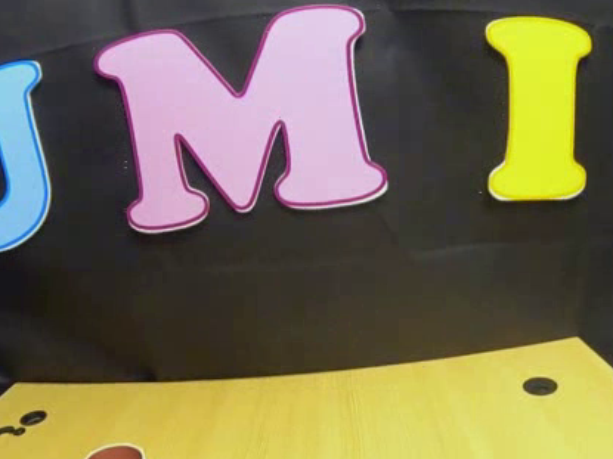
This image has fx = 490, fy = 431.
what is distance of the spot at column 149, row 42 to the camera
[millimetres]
About 561 mm
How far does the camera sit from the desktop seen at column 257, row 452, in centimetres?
About 54.8 cm
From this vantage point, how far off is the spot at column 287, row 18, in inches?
About 22.4 in
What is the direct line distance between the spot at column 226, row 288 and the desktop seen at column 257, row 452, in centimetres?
About 27.2 cm
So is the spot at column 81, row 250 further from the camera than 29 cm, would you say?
Yes
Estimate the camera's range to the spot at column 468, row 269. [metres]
About 0.690 m
